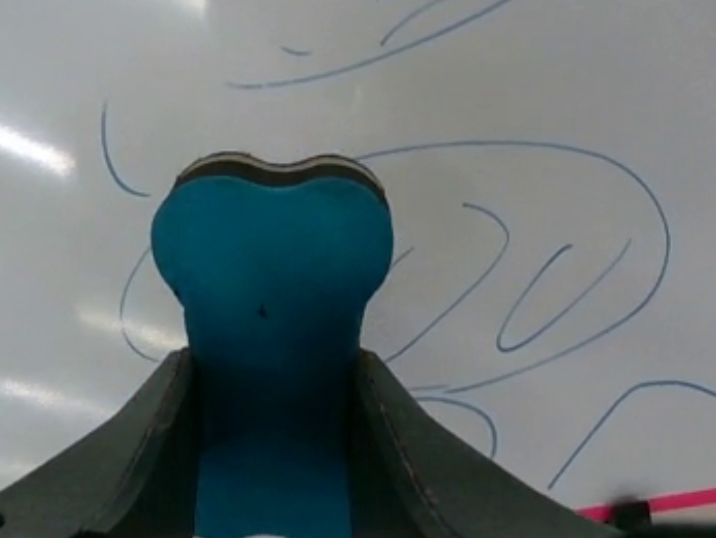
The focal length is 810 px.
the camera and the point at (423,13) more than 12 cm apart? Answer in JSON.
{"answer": true}

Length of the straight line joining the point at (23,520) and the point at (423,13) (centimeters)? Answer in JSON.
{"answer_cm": 19.6}

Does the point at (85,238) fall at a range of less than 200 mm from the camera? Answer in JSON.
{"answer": false}

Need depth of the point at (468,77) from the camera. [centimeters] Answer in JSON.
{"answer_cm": 24.3}

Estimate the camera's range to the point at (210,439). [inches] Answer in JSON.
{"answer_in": 5.7}

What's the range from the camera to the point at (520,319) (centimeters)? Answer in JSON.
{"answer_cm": 27.4}

